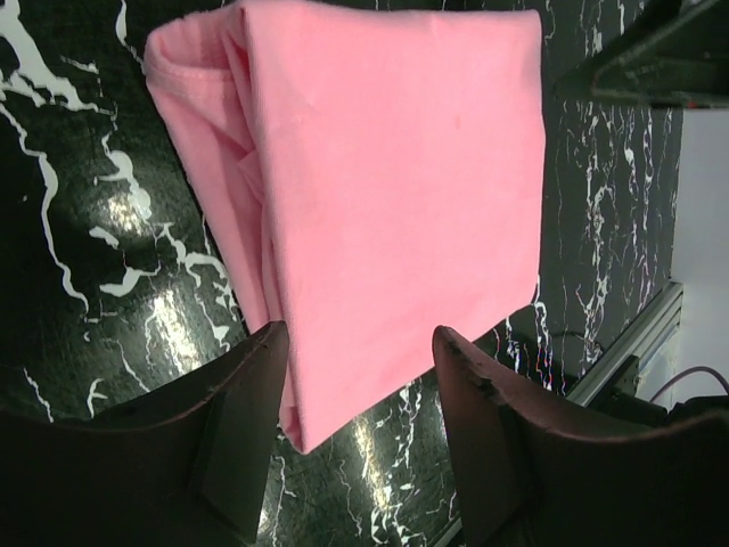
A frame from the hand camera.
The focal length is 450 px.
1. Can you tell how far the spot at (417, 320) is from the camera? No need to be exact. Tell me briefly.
The depth is 28 cm.
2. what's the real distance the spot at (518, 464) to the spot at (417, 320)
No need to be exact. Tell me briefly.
About 21 cm apart.
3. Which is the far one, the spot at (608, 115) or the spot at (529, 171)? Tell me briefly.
The spot at (608, 115), it's more distant.
